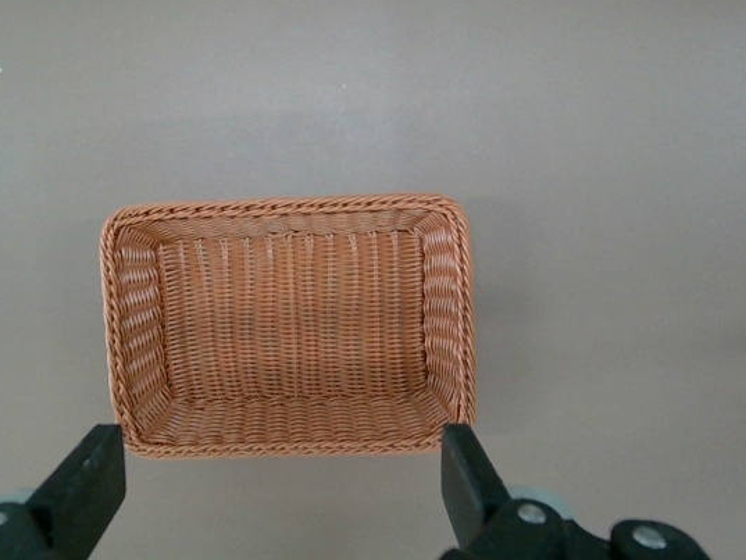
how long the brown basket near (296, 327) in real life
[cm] My estimate is 33.9 cm.
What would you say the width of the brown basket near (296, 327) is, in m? It's about 0.238 m across.
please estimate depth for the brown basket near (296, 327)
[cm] Close to 55.8 cm.
